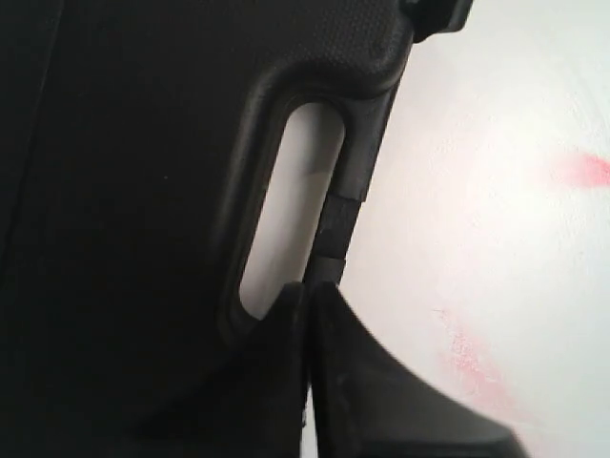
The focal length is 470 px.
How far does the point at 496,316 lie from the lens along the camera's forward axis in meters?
0.21

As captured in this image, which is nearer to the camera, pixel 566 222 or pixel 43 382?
pixel 43 382

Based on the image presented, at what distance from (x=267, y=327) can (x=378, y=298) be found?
0.424ft

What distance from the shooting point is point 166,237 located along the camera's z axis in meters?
0.17

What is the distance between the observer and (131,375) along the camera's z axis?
171 mm

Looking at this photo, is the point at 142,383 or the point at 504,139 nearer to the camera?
the point at 142,383

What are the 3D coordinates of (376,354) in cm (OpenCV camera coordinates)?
(1.2, 2.5, 8.2)

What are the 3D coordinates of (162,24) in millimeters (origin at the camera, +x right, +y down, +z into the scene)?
(-48, -62, 158)

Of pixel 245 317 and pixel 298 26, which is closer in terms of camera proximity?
pixel 298 26

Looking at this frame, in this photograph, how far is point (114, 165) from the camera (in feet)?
0.54

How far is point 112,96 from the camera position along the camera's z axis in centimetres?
16.2

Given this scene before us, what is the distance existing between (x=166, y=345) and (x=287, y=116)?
0.330 feet

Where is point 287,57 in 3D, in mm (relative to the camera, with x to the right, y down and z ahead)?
(-6, -50, 155)

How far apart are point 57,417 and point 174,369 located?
0.156 feet

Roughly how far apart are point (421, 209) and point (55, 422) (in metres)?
0.17

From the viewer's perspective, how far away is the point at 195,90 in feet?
0.52

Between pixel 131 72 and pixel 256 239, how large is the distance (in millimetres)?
87

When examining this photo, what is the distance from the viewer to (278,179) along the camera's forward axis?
209 mm

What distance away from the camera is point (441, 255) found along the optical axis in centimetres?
21.0

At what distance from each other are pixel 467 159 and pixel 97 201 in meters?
0.15

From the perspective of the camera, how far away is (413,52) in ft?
0.67
